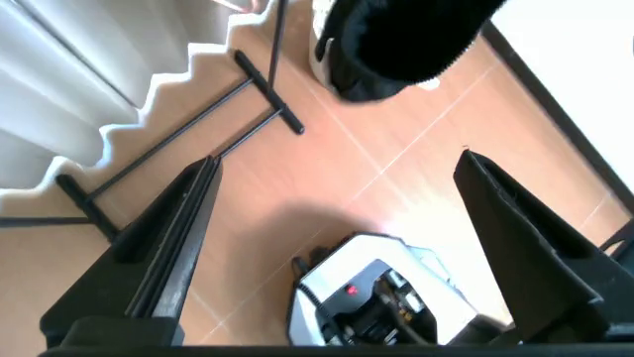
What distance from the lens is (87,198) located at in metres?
1.101

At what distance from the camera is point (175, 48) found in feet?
3.356

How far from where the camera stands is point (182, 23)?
41.11 inches

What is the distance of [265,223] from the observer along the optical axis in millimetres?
1221

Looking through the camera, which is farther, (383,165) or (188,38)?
(383,165)

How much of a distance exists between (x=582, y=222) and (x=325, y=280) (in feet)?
4.309

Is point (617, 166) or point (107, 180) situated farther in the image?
point (617, 166)

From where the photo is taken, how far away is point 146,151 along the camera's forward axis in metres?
1.170

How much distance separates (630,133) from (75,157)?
2105mm

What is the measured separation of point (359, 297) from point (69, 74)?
39.09 inches

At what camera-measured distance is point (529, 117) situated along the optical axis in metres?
1.500

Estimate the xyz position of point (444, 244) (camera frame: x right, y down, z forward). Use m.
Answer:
(0.540, 0.274, 1.337)

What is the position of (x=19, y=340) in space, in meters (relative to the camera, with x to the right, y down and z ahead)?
(-0.943, 0.520, 1.027)

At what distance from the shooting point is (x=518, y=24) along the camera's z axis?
1.365 metres

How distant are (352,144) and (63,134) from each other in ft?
3.183

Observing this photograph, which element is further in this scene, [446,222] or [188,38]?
[446,222]

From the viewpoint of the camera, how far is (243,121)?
1.249m

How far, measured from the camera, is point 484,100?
1468 mm

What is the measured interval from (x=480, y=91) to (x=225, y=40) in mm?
1132

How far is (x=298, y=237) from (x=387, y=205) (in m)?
0.385

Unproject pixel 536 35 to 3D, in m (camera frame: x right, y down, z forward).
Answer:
(0.930, -0.599, 1.338)
